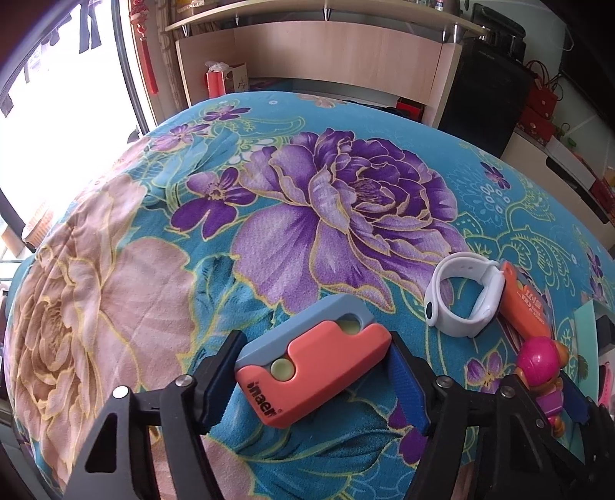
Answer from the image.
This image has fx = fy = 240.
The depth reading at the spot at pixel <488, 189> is 19 centimetres.
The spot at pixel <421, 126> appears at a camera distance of 26 centimetres.
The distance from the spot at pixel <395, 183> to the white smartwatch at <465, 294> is 11 centimetres.
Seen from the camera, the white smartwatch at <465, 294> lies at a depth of 14 centimetres.
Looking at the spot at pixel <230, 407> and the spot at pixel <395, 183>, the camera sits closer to the spot at pixel <230, 407>.
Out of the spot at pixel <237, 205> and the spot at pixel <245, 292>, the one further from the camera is the spot at pixel <237, 205>.
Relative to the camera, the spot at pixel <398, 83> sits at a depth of 89 centimetres.
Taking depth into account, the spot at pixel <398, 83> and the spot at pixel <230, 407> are 142 centimetres apart.
